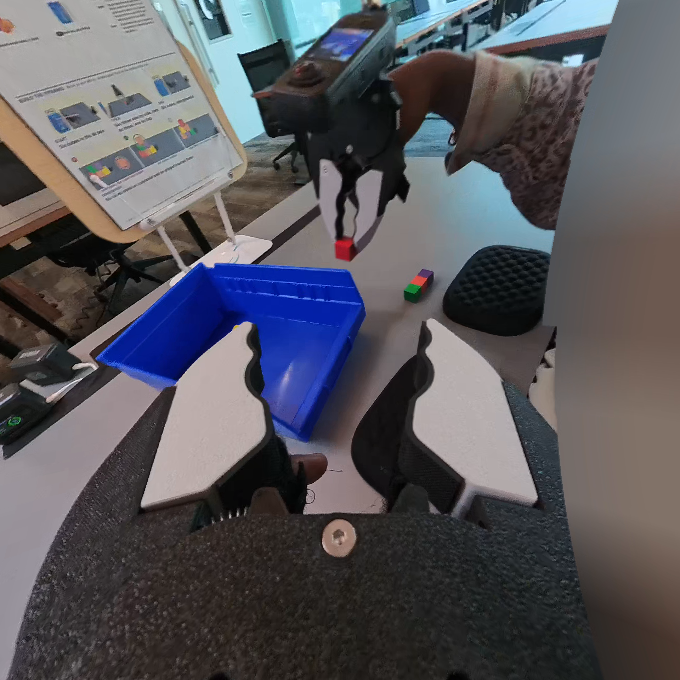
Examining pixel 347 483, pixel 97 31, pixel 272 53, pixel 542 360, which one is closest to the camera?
pixel 347 483

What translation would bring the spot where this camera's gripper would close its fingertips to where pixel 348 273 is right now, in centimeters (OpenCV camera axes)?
(1.2, -7.9, 23.2)

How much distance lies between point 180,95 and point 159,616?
0.73 meters

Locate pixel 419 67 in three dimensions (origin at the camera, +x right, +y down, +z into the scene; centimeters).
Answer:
(7.1, -24.3, 25.4)

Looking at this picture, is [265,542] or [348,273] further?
[348,273]

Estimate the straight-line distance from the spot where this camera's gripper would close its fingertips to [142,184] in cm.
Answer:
55.8

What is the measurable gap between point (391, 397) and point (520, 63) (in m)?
0.34

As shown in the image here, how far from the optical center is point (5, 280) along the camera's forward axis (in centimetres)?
193.1

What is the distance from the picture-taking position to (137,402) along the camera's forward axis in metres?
0.45

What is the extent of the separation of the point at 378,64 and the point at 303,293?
27.3 cm

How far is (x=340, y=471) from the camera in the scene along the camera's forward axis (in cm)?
31.1

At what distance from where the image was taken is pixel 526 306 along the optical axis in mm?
375

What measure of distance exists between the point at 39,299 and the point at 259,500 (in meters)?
3.05

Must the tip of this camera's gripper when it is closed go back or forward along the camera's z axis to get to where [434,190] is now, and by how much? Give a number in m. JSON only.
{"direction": "forward", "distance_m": 0.546}

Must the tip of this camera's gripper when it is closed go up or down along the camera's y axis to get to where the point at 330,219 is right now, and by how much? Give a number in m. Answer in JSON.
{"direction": "up", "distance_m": 0.125}

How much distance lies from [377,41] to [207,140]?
19.46 inches

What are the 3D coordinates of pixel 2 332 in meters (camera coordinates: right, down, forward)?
(-2.617, -0.059, 2.211)

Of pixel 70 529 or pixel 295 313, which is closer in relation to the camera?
pixel 70 529

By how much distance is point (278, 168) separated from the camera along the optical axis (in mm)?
3421

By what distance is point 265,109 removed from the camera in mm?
2834

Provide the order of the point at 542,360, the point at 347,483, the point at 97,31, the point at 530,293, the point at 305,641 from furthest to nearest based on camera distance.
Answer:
1. the point at 97,31
2. the point at 530,293
3. the point at 542,360
4. the point at 347,483
5. the point at 305,641

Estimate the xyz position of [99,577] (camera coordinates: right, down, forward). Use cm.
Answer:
(-4.1, 4.0, 4.9)

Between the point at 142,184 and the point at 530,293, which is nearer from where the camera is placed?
the point at 530,293

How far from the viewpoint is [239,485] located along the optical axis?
0.219ft

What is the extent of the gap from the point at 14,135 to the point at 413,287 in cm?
60.3

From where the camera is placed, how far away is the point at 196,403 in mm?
82

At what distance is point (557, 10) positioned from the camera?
161.0 centimetres
